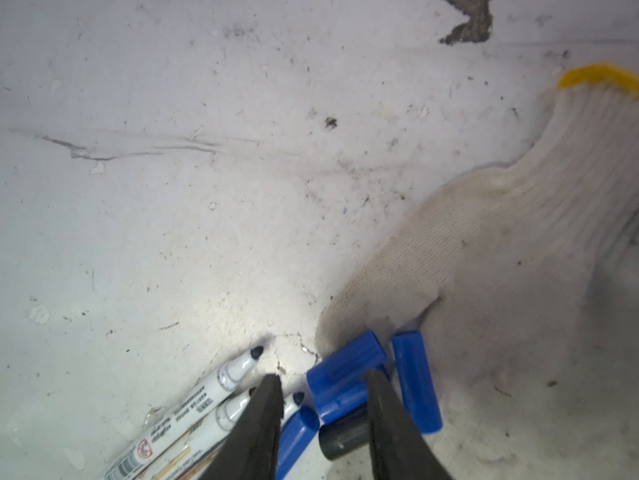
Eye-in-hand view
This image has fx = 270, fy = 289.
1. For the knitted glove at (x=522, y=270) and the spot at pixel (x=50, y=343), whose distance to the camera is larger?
spot at pixel (x=50, y=343)
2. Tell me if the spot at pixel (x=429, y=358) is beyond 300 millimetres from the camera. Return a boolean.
False
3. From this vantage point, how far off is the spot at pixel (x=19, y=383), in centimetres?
17.3
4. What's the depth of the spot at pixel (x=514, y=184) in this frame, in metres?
0.107
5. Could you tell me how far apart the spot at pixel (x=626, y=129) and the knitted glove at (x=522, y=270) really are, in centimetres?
5.9
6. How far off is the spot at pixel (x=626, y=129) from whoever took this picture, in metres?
0.097
